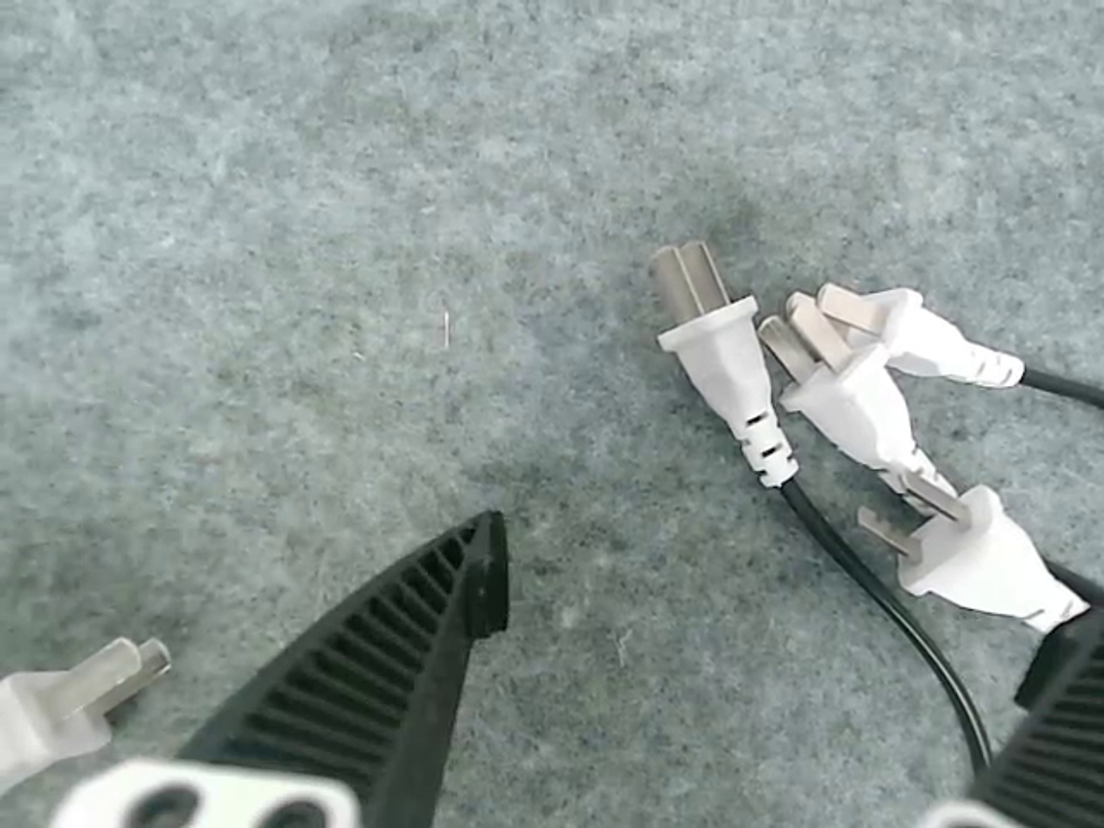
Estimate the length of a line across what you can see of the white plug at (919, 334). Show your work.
True size ≈ 1.3 cm
Edge pixels: (901, 370), (932, 312)
Size in pixels = √((932 − 901)² + (370 − 312)²) = 66 px
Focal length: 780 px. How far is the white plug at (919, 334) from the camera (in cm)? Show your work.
Depth = focal length × true size ÷ size in pixels = 780 × 1.3 ÷ 66 = 15.4 cm
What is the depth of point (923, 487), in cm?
16.0
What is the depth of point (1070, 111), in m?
0.205
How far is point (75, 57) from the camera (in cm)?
17.3
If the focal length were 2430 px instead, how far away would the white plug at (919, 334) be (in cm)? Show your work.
Depth = focal length × true size ÷ size in pixels = 2430 × 1.3 ÷ 66 = 47.9 cm
